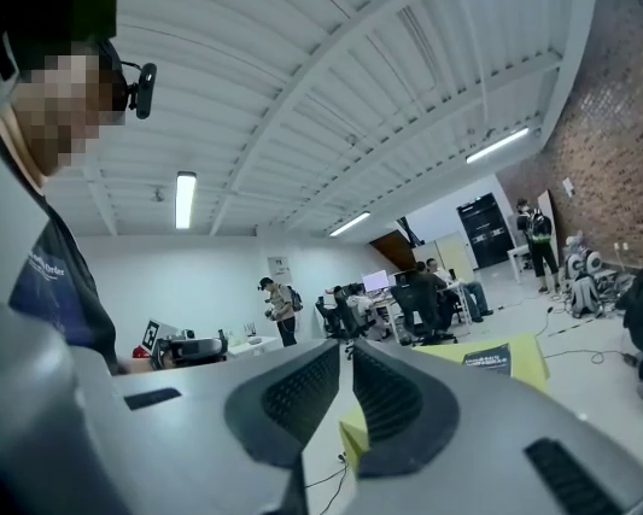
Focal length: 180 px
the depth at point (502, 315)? Roughly 6ft.
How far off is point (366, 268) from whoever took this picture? Roughly 19ft.
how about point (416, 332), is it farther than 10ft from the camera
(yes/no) No.
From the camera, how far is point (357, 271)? Roughly 18ft.
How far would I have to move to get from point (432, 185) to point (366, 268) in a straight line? Roughly 11ft.
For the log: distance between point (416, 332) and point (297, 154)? Roughly 9ft.
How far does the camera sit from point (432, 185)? Roughly 11ft.
